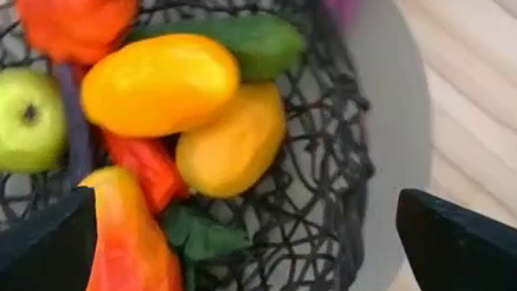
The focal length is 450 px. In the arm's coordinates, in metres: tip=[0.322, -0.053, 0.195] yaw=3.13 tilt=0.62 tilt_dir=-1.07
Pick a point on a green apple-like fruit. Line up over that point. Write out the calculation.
Green apple-like fruit: at (20, 119)
Spot straight below the gripper: (320, 209)
Gap right in the picture ≈ -0.186 m
Gap up in the picture ≈ 0.057 m
Picture right, in the arm's axes = (cos(yaw), sin(yaw)) = (cos(3.13), sin(3.13)) = (-1.000, 0.012)
Picture up, in the arm's axes = (-sin(yaw), cos(yaw)) = (-0.012, -1.000)
Move = gap right · picture right + gap up · picture up = -0.186 · (-1.000, 0.012) + 0.057 · (-0.012, -1.000) = (0.185, -0.059) m
Goal = tip + move = (0.322, -0.053) + (0.185, -0.059) = (0.507, -0.112) m
Distance to move = √(0.185² + (-0.059)²) = 0.194 m
Lined up before moving (within 0.02 m)? 0.194 ≥ 0.02, so no
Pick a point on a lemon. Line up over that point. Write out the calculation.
Lemon: at (160, 84)
Spot straight below the gripper: (320, 209)
Gap right in the picture ≈ -0.074 m
Gap up in the picture ≈ 0.063 m
Picture right, in the arm's axes = (cos(yaw), sin(yaw)) = (cos(3.13), sin(3.13)) = (-1.000, 0.012)
Picture up, in the arm's axes = (-sin(yaw), cos(yaw)) = (-0.012, -1.000)
Move = gap right · picture right + gap up · picture up = -0.074 · (-1.000, 0.012) + 0.063 · (-0.012, -1.000) = (0.073, -0.064) m
Goal = tip + move = (0.322, -0.053) + (0.073, -0.064) = (0.395, -0.117) m
Distance to move = √(0.073² + (-0.064)²) = 0.097 m
Lined up before moving (within 0.02 m)? 0.097 ≥ 0.02, so no
